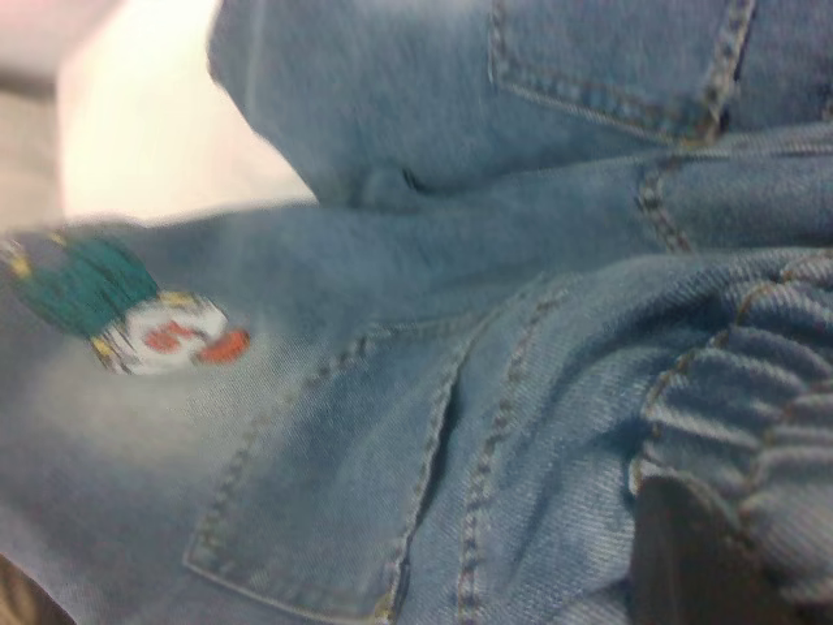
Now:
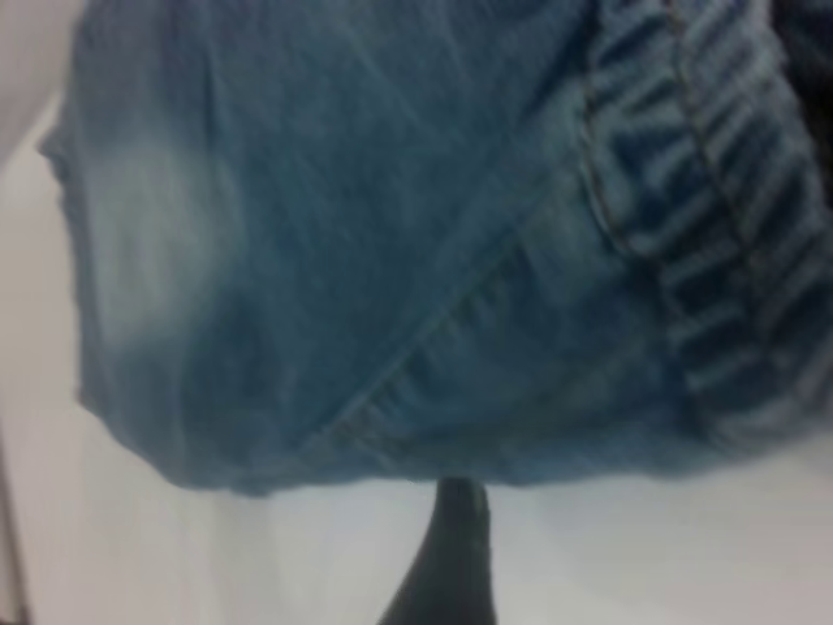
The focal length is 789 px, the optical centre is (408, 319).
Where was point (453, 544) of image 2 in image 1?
on the gripper
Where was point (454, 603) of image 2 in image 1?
on the gripper
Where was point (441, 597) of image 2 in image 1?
on the gripper
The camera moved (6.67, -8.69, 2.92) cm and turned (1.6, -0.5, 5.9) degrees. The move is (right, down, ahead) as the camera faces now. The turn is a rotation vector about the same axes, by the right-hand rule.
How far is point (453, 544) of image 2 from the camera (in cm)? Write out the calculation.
Same point in image 1: it moves with the camera, so can't triangulate
Depth by eye ≈ 10.3 cm
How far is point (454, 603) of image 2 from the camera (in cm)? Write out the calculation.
Same point in image 1: it moves with the camera, so can't triangulate
Depth by eye ≈ 8.9 cm
